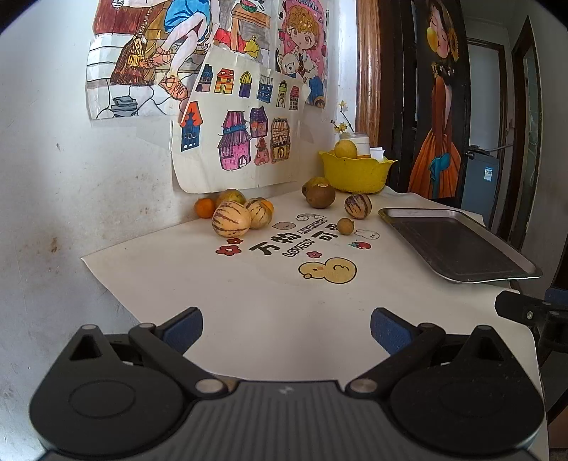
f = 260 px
1. With depth measured from the camera, does `depth(the striped melon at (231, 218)) > depth(the brown kiwi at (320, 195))` hold?
No.
2. If the yellow fruit at (346, 148) were pushed sideways until it fit snugly against the striped melon, which way would it travel in the photo, right or left?
Left.
3. After the striped melon and the brown kiwi trade places, the brown kiwi ends up on which side of where it started in the image, right or left?
Left.
4. If the camera's near clipping plane were pushed steadily outward, which of the striped melon or the yellow fruit at (346, 148) would get clipped first?
The striped melon.
